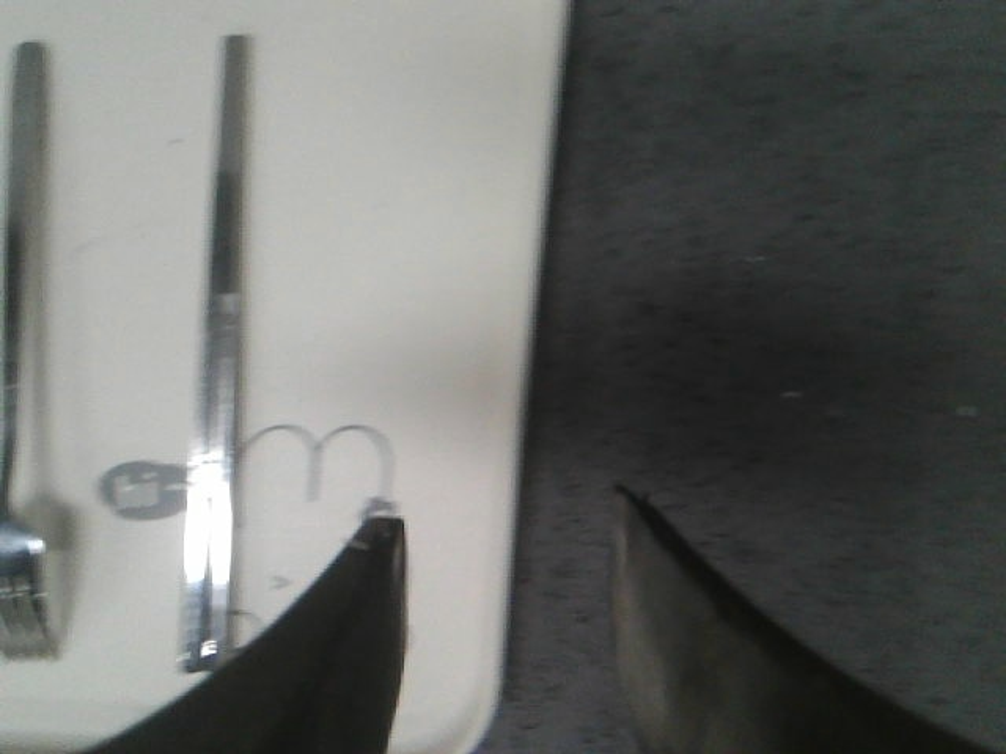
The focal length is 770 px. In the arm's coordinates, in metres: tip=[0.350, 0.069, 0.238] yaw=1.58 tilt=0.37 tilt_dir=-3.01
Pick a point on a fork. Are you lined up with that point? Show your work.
Fork: pixel (25, 636)
Spot straight below the gripper: (533, 463)
Gap right in the picture ≈ -0.154 m
Gap up in the picture ≈ -0.048 m
Picture right, in the arm's axes = (cos(yaw), sin(yaw)) = (cos(1.58), sin(1.58)) = (-0.009, 1.000)
Picture up, in the arm's axes = (-sin(yaw), cos(yaw)) = (-1.000, -0.009)
Move = gap right · picture right + gap up · picture up = -0.154 · (-0.009, 1.000) + (-0.048) · (-1.000, -0.009) = (0.049, -0.154) m
Goal = tip + move = (0.350, 0.069) + (0.049, -0.154) = (0.399, -0.085) m
Length of the move = √(0.049² + (-0.154)²) = 0.162 m
Lined up (within 0.02 m)? 0.162 ≥ 0.02, so no
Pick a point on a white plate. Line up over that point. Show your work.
White plate: pixel (403, 117)
Spot straight below the gripper: (533, 463)
Gap right in the picture ≈ -0.037 m
Gap up in the picture ≈ 0.106 m
Picture right, in the arm's axes = (cos(yaw), sin(yaw)) = (cos(1.58), sin(1.58)) = (-0.009, 1.000)
Picture up, in the arm's axes = (-sin(yaw), cos(yaw)) = (-1.000, -0.009)
Move = gap right · picture right + gap up · picture up = -0.037 · (-0.009, 1.000) + 0.106 · (-1.000, -0.009) = (-0.106, -0.038) m
Goal = tip + move = (0.350, 0.069) + (-0.106, -0.038) = (0.244, 0.031) m
Length of the move = √((-0.106)² + (-0.038)²) = 0.113 m
Already lined up (within 0.02 m)? 0.113 ≥ 0.02, so no
